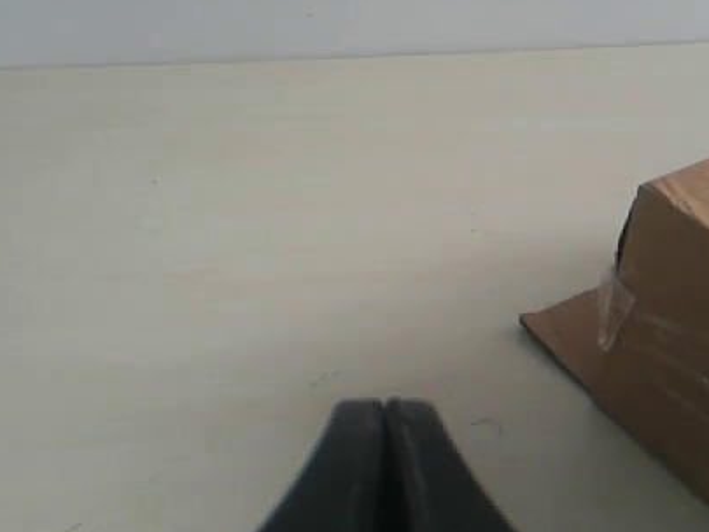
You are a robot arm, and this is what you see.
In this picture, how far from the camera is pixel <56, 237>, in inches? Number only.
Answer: 19.1
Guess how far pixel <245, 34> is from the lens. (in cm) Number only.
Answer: 66.3
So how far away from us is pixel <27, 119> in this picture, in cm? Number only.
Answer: 60.7
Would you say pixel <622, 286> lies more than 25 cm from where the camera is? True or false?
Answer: true
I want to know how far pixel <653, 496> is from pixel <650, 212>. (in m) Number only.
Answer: 0.108
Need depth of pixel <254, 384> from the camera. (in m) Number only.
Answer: 0.385
